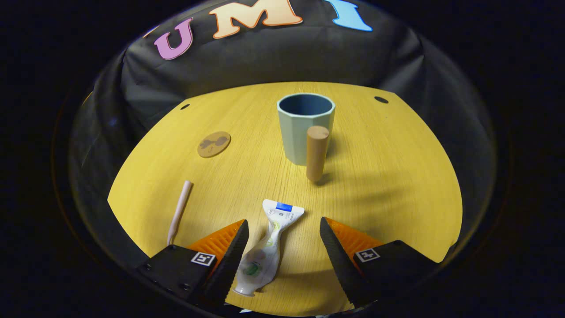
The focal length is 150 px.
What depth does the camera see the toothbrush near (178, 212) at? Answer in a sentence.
The toothbrush near (178, 212) has a depth from the camera of 18.5 cm.

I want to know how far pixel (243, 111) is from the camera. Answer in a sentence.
From the lens, pixel (243, 111) is about 37.7 cm away.

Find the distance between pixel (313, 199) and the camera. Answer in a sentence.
The range from the camera to pixel (313, 199) is 19.1 cm.

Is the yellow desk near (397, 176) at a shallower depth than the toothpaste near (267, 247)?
no

